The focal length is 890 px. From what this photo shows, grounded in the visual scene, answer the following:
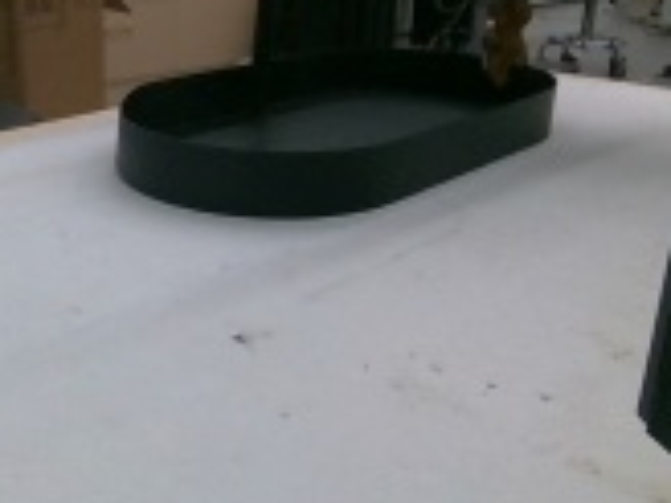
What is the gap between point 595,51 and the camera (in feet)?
14.17

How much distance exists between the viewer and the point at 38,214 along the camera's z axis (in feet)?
1.22

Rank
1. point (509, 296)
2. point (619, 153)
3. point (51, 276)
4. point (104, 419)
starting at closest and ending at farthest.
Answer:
point (104, 419), point (51, 276), point (509, 296), point (619, 153)

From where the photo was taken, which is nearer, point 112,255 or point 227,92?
point 112,255

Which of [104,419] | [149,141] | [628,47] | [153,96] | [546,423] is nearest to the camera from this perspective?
[104,419]

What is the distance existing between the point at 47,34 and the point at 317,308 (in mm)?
2138

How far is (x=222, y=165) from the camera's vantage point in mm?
379

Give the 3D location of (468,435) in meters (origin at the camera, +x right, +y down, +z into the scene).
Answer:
(0.033, 0.048, 0.249)

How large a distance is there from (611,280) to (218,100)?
0.26 metres

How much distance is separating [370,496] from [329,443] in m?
0.02

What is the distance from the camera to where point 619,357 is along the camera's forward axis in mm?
300

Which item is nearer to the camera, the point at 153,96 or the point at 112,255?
the point at 112,255

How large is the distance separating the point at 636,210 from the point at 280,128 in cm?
19.3

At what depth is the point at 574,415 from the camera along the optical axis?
26.4cm

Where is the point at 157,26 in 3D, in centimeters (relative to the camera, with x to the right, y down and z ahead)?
(-64.1, -81.6, 312.7)

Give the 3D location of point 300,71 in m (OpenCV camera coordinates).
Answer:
(-0.024, -0.118, 0.585)

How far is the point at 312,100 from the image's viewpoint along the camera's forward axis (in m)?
0.59

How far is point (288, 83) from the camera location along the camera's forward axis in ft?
1.90

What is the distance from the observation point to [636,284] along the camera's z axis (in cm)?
35.5

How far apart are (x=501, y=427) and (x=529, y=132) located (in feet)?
0.96

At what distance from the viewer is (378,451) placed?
23.7 centimetres

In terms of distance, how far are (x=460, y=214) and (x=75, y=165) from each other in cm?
18.9

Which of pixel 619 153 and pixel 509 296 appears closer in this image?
pixel 509 296
